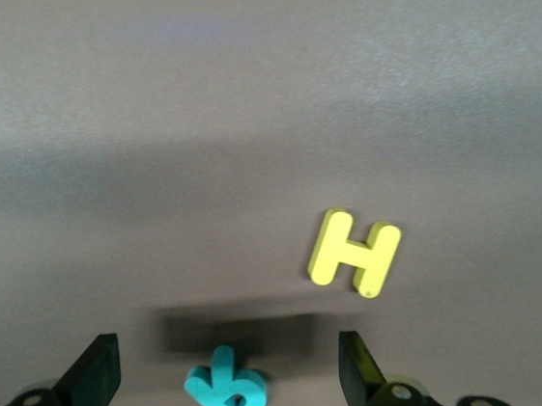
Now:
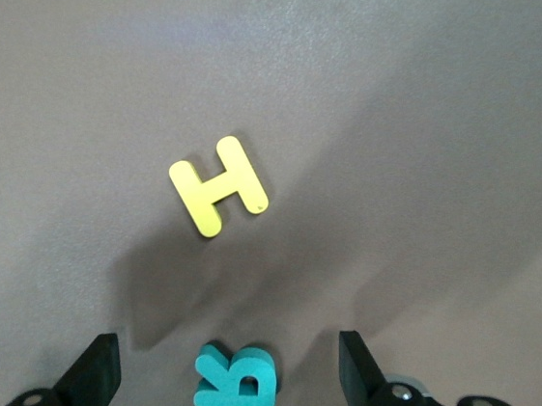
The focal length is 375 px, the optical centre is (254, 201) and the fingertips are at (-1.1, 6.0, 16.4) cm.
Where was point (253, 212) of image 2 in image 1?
[360, 292]
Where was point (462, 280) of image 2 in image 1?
out of view
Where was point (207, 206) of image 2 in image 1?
[332, 261]
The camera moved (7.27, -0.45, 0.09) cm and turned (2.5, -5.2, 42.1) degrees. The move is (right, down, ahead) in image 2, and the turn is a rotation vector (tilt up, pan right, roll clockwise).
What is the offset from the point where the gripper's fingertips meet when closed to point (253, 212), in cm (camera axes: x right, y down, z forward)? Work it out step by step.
Match in image 1: (360, 292)
Lens distortion: small
Corrected for the turn = (360, 292) rotated by (-2.5, 5.2, -42.1) degrees = (437, 200)
Disparity in x = 437 - 253 = 184 px
Pixels from centre = 437 - 254 = 183 px
Depth = (focal length × move right - pixels from centre × move ahead) / disparity = (375 × 7.27 - 183 × 0.09) / 184 = (2726.25 - 16.47) / 184 = 2709.78 / 184 = 14.7 cm
Right of the camera = (x - centre x) × depth / focal length = (253 - 254) × 14.7 / 375 = 0.0 cm
Down from the camera = (y - centre y) × depth / focal length = (212 - 201) × 14.7 / 375 = 0.4 cm
Offset = (right, down, depth) - fingertips = (0.0, 0.4, 14.7) - (-1.1, 6.0, 16.4) = (1.1, -5.6, -1.7) cm
Between the fingers? no
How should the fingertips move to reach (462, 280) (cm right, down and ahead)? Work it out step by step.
Match in image 1: out of view, so can't triangulate
Estimated depth ≈ 15.8 cm
Right of the camera ≈ 8.9 cm
Down from the camera ≈ 3.4 cm
Offset = (right, down, depth) - fingertips = (8.9, 3.4, 15.8) - (-1.1, 6.0, 16.4) = (10.0, -2.6, -0.6) cm
Between the fingers? no
